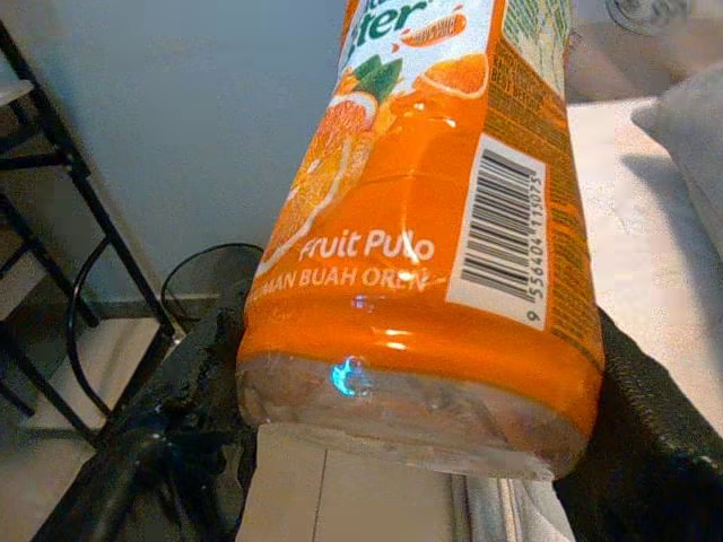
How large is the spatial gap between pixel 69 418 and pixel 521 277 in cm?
108.8

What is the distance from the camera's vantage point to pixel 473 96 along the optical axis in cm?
7.6

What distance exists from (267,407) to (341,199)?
0.107 ft

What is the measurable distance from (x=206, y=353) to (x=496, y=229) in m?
0.05

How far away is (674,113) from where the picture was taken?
15.33 inches

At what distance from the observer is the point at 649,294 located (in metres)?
0.36

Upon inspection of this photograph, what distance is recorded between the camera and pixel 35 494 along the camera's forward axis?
898 mm

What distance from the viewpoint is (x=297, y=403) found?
6.4 centimetres

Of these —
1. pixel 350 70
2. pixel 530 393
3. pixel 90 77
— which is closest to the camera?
pixel 530 393

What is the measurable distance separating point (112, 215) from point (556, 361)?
3.807 ft

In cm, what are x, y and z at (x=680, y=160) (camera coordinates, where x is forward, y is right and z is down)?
(38.6, 26.8, -8.9)

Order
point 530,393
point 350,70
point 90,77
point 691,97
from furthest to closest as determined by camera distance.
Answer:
point 90,77, point 691,97, point 350,70, point 530,393

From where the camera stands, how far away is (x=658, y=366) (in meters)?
0.07

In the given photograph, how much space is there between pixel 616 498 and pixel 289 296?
0.175ft

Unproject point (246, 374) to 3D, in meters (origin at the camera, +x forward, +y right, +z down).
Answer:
(0.069, -0.017, 0.016)

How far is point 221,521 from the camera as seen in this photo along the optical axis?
0.07 metres

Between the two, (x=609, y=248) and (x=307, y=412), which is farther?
(x=609, y=248)

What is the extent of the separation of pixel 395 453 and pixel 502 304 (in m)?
0.04

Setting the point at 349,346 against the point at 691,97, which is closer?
the point at 349,346

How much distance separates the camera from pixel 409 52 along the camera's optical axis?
0.09 meters

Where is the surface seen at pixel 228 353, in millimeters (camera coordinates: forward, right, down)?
(73, -21, 14)

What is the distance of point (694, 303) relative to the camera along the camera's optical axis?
34.2 cm

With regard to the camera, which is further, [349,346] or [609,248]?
[609,248]
